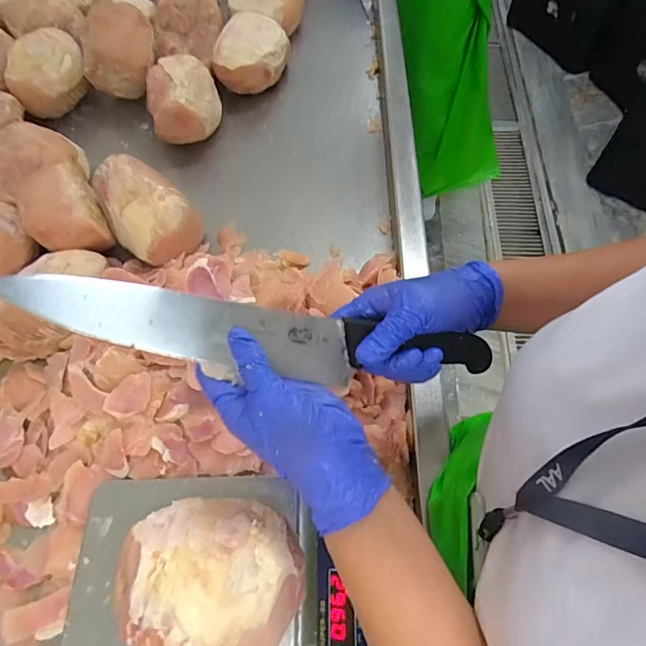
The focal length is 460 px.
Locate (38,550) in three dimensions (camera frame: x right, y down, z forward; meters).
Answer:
(-0.300, 0.240, 0.492)

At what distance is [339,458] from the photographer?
285mm

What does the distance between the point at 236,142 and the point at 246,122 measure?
4.7 centimetres

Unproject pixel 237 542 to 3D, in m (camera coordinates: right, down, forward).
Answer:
(-0.057, 0.145, 0.307)

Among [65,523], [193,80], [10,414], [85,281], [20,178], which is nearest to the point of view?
[85,281]

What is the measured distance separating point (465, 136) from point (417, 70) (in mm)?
301

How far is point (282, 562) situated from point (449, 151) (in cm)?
133.8

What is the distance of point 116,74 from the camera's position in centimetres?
77.0

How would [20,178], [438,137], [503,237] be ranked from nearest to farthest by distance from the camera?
1. [20,178]
2. [438,137]
3. [503,237]

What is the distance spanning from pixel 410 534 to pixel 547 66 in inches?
92.92

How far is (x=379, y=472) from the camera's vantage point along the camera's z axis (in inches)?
11.89

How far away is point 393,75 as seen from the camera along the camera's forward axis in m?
0.78

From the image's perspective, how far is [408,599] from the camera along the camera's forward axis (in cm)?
26.9

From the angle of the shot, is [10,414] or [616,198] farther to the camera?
[616,198]

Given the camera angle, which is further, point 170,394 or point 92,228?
point 92,228

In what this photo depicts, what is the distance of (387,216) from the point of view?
0.67 metres

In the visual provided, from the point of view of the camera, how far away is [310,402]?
29.9 centimetres

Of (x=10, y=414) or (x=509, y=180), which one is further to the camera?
(x=509, y=180)

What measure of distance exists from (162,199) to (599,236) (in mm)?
1646

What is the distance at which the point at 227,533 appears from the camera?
0.31m

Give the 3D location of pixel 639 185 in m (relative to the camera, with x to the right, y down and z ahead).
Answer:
(1.102, -0.477, 1.596)

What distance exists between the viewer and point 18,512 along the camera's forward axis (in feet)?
1.66

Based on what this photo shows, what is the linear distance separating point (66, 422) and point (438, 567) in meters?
0.43
